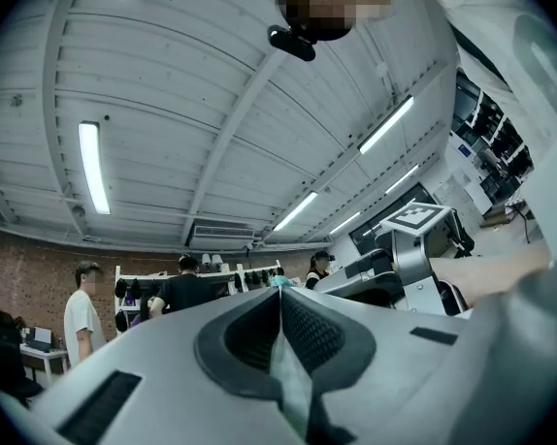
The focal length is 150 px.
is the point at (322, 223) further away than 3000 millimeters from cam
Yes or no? yes
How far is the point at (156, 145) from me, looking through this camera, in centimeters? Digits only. 125.9
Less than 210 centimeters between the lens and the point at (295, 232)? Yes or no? no
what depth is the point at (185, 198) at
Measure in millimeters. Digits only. 2075
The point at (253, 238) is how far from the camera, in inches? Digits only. 135.8
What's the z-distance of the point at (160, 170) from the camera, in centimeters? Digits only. 152.2
